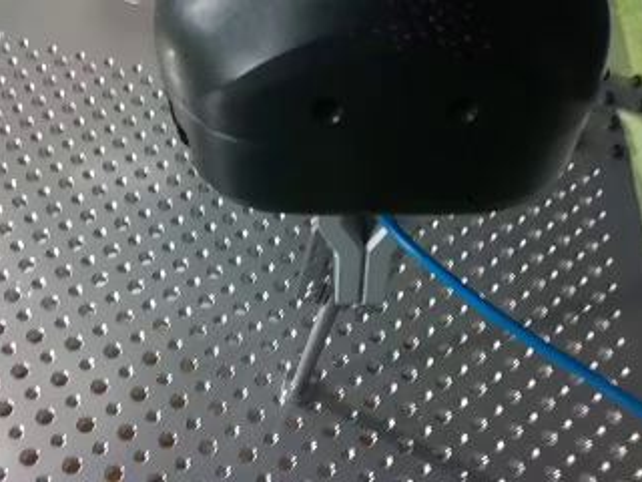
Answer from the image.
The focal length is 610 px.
Input: At what distance from the camera does point x=488, y=270 appear, in inches? Round it. Digits only.
Output: 15
Input: Point x=225, y=312 farther than the thin upright post at pixel x=315, y=348 by, in inches? Round it. Digits only.
Output: 3
Input: how far is it the thin upright post at pixel x=315, y=348 to point x=225, y=312
Use inches. Round it. Digits only.
Output: 3
Input: Determine whether point x=67, y=372 is positioned at a distance of less than 6.4 inches from the camera.
Output: No.
Input: Depth of point x=135, y=121 from the viewer, in inches? Round it. Digits only.
Output: 16
Input: camera to point x=81, y=370 distance pls
Use inches. Round it. Digits only.
Output: 12
Input: What is the distance between point x=135, y=121 and point x=618, y=25, measured point to point, in inches? Round it. Digits only.
Output: 17
Input: Find the distance between point x=169, y=197 and point x=81, y=370. Use inches. Round it. Digits only.
Output: 5
